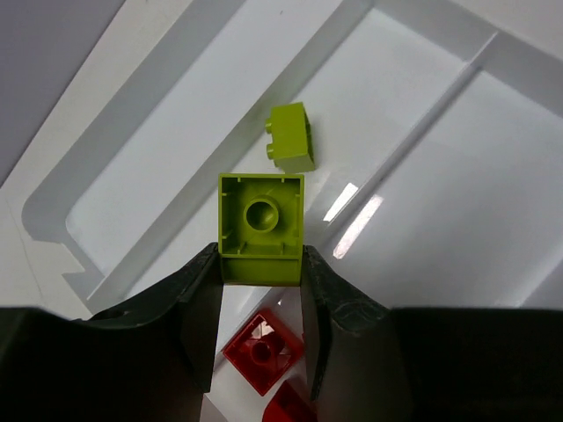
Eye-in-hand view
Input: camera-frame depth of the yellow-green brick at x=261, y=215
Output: Looks like 14.1 centimetres.
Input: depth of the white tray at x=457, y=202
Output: Looks like 19.5 centimetres.
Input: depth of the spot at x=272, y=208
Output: Looks like 14.1 centimetres.
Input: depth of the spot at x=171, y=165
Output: Looks like 24.3 centimetres.
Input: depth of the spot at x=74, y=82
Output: Looks like 27.8 centimetres.
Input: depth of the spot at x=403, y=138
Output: Looks like 20.4 centimetres.
